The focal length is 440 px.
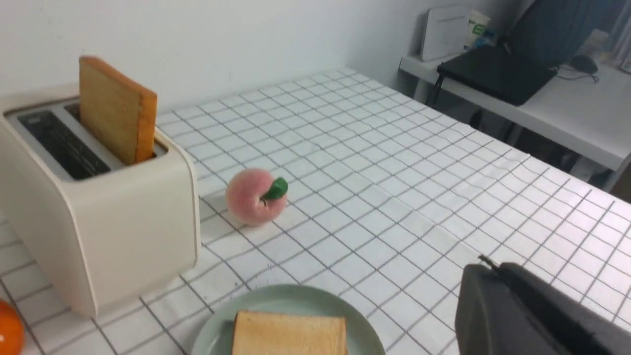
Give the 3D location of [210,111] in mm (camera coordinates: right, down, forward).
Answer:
(-196, -130, 808)

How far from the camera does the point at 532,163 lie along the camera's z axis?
84.7 cm

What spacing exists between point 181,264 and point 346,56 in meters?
0.756

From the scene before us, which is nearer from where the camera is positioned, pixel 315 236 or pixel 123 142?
pixel 123 142

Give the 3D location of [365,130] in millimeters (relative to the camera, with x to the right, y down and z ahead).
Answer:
(90, -99, 846)

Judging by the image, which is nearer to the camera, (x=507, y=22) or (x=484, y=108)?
(x=484, y=108)

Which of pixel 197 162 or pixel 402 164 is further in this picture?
pixel 402 164

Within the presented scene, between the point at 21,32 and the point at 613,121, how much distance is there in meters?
1.232

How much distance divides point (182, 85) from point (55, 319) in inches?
18.37

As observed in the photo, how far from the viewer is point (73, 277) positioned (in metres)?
0.387

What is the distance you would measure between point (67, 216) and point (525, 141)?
1.071m

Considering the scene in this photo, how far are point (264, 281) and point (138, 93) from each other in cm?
24.5

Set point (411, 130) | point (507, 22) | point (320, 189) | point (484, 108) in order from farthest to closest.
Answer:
point (507, 22) → point (484, 108) → point (411, 130) → point (320, 189)

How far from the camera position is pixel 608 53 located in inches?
60.09

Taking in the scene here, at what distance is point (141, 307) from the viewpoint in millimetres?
458

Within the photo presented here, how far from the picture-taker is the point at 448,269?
22.68 inches

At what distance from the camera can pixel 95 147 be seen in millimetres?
406

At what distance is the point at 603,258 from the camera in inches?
25.40

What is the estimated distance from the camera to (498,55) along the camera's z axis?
1.362 meters

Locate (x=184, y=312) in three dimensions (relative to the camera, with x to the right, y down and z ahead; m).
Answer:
(-0.138, 0.134, 0.461)

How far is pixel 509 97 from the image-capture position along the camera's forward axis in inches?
43.24

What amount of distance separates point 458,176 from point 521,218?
0.407 feet

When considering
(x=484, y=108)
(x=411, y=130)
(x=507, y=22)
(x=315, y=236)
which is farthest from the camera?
(x=507, y=22)
